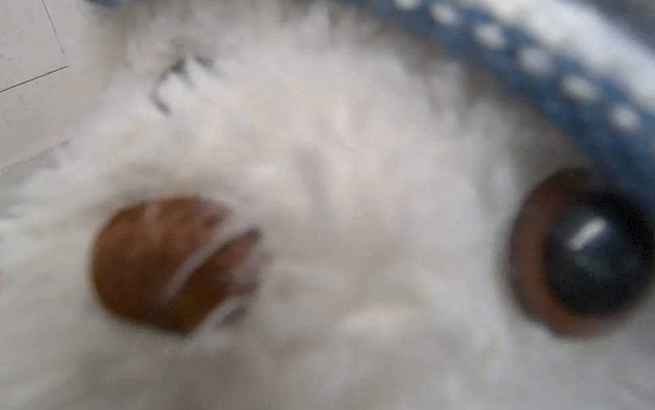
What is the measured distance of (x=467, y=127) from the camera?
0.059 meters

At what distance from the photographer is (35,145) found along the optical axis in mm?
536

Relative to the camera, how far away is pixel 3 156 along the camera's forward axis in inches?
20.22

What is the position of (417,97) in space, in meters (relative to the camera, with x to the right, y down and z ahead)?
(0.011, -0.012, 0.057)

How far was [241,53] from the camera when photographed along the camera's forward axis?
0.187 ft

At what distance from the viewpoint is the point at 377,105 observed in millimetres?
58

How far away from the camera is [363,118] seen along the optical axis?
0.059 m

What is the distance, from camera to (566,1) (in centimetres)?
4.9

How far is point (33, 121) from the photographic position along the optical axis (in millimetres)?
525

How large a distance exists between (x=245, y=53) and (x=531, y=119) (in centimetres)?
3.6

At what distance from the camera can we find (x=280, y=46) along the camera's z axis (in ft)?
0.189

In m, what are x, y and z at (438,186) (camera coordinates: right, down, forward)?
(0.014, -0.002, 0.062)

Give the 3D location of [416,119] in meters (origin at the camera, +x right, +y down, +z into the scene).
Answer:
(0.011, -0.010, 0.059)
